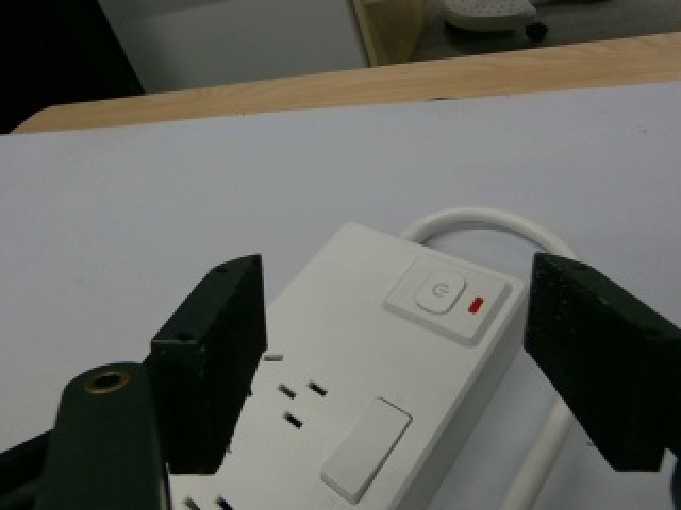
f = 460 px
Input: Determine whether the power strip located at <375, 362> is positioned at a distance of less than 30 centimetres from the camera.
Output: yes
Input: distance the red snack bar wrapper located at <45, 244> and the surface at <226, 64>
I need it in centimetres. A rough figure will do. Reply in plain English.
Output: I can't answer that: there isn't a red snack bar wrapper in the photo.
